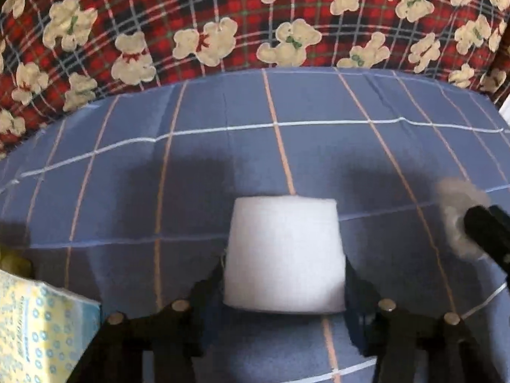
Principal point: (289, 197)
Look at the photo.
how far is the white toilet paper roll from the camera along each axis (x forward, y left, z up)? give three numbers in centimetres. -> (10.0, -0.1, -2.5)
